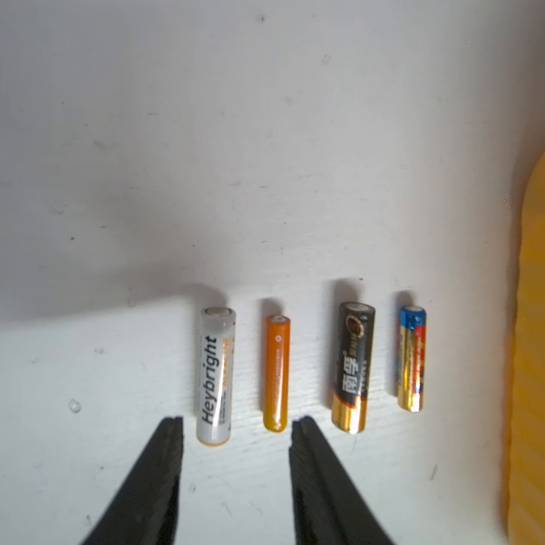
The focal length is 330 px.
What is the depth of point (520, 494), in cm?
15.8
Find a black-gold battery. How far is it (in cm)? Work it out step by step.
Position in the image: (354, 331)
Edge pixels: (346, 431), (357, 302)
Size in pixels = √((357 - 346)² + (431 - 302)²) = 129 px
Actual size ≈ 5.0 cm
Depth = focal length × actual size / size in pixels = 330 × 5.0 / 129 = 12.8 cm
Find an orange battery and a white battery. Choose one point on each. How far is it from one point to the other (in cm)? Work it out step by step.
Orange battery: pixel (278, 323), depth ≈ 13.2 cm
White battery: pixel (215, 355), depth ≈ 12.4 cm
Gap across the image ≈ 2.6 cm
Depth gap = 13.2 - 12.4 = 0.8 cm
Straight-line distance = √(gap across the image² + depth gap²) = √(2.6² + 0.8²) = 2.7 cm
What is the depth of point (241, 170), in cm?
12.9
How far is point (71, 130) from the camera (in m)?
0.12
